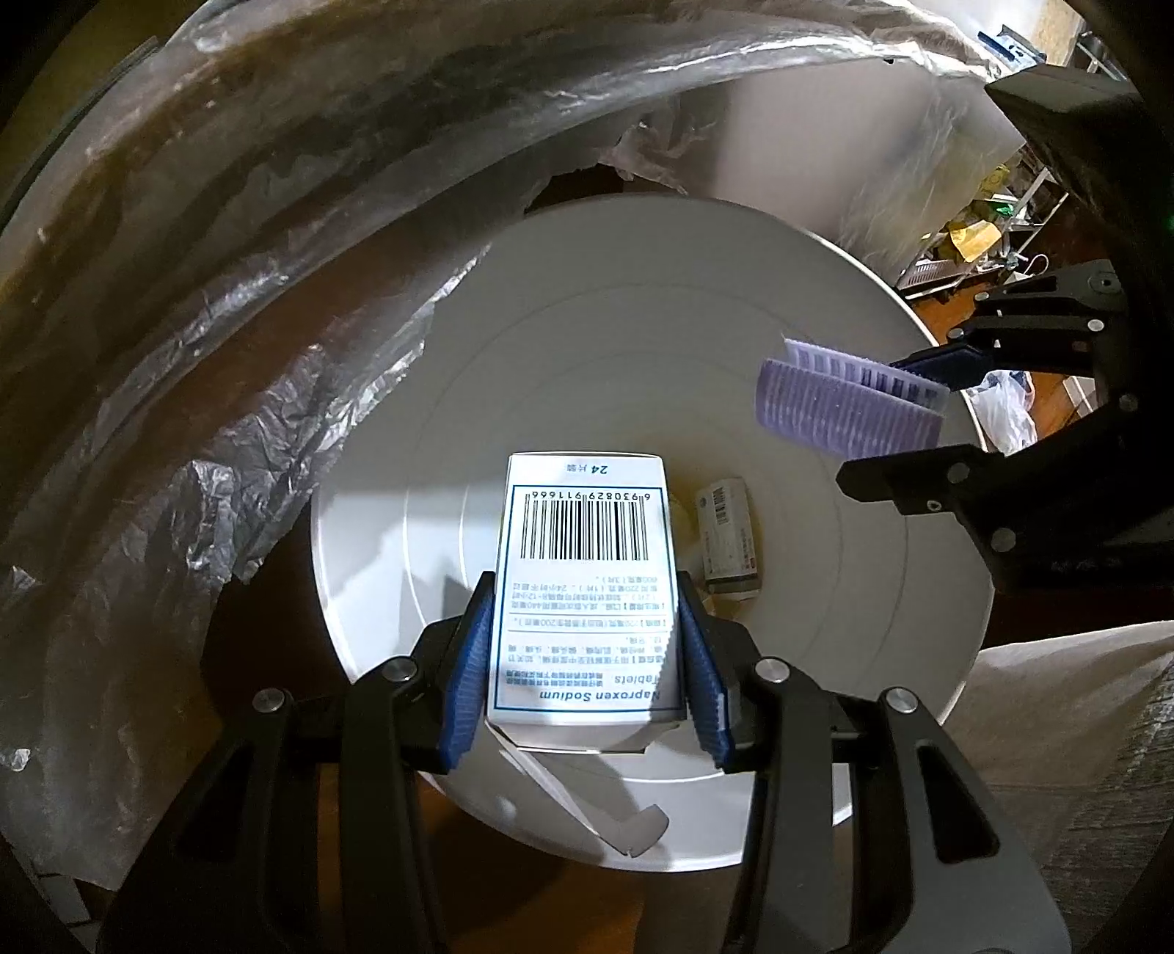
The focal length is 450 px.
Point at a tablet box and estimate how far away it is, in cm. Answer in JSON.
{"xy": [585, 591], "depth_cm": 10.4}
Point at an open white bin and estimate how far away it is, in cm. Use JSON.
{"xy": [807, 309], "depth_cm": 18.7}
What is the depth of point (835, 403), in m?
0.120
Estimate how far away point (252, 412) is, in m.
0.103
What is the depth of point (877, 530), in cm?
18.9
